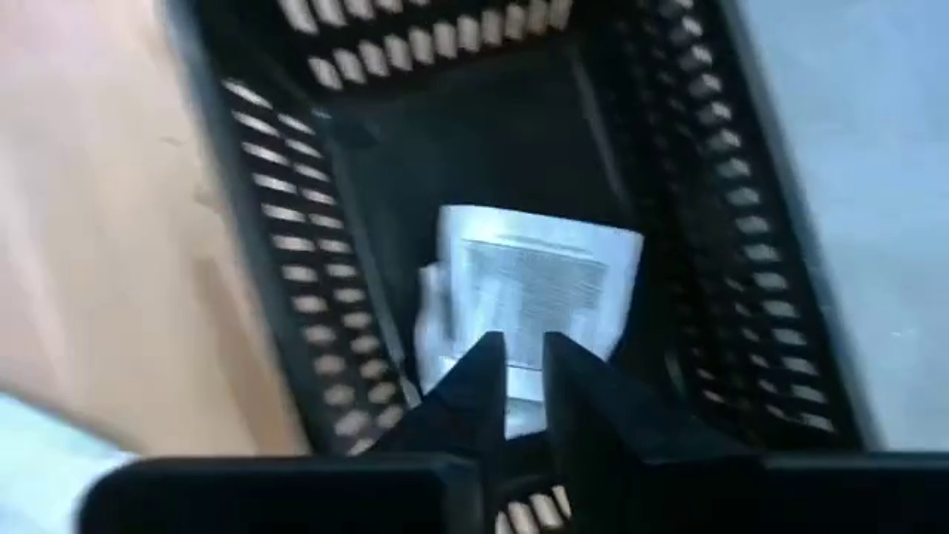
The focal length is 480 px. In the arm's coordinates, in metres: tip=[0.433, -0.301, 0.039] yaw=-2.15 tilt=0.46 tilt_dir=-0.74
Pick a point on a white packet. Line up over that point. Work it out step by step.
White packet: at (539, 289)
Going straight down, the gripper lands at: (511, 341)
Gap right in the picture: about 0.008 m
Gap up in the picture: about 0.015 m
Picture right, in the arm's axes = (cos(yaw), sin(yaw)) = (cos(-2.15), sin(-2.15)) = (-0.547, -0.837)
Picture up, in the arm's axes = (-sin(yaw), cos(yaw)) = (0.837, -0.547)
Move = gap right * picture right + gap up * picture up = 0.008 * (-0.547, -0.837) + 0.015 * (0.837, -0.547) = (0.008, -0.015) m
New position = tip + move = (0.433, -0.301) + (0.008, -0.015) = (0.441, -0.316) m
Distance to move = sqrt(0.008^2 + (-0.015)^2) = 0.017 m
Lined up before the move (within 0.02 m)? 0.017 < 0.02, so yes
